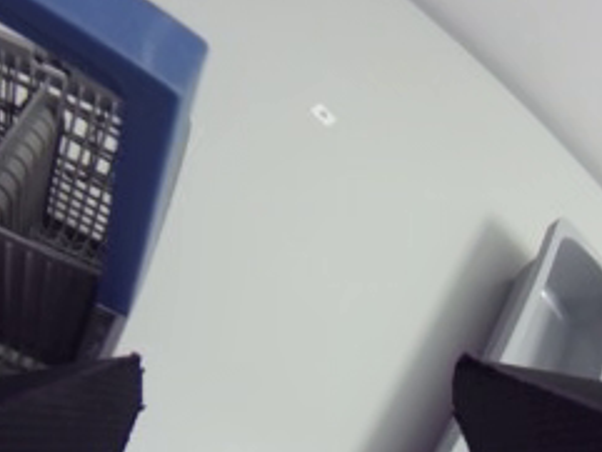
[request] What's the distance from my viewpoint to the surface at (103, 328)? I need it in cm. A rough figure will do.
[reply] about 16 cm
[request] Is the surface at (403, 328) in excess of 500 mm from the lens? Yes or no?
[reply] no
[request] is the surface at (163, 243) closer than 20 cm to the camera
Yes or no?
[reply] no
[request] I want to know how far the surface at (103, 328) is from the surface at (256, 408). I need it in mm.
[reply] about 148 mm
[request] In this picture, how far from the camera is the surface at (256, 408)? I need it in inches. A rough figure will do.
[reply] about 11 in
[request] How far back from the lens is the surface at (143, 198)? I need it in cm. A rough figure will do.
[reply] about 12 cm
